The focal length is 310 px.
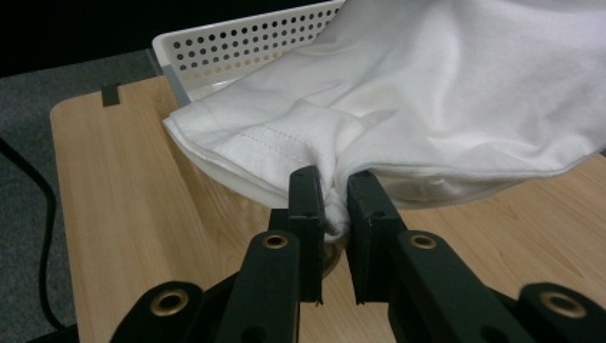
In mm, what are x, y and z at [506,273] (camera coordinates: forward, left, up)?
(293, -195, -97)

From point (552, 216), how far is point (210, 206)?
0.368 meters

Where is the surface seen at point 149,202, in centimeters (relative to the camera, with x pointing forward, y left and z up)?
(31.9, 15.7, -3.1)

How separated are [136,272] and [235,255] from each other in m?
0.087

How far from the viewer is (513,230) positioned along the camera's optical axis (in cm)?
32.2

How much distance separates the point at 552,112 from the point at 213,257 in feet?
0.872

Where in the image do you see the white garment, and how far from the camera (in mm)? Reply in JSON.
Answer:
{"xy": [459, 93], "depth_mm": 153}

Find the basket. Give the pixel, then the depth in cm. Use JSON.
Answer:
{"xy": [236, 43], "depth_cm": 42.0}

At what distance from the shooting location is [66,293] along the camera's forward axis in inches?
33.09

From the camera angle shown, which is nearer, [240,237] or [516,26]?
[516,26]

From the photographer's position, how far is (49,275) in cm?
87.0

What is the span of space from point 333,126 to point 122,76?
1604 mm

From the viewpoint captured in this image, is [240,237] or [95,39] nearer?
[240,237]

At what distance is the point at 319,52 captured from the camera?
7.32 inches

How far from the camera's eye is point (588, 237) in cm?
32.2

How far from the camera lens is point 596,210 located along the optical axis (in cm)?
34.4

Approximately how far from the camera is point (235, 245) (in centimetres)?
29.5

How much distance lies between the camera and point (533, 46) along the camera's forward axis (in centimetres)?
14.5
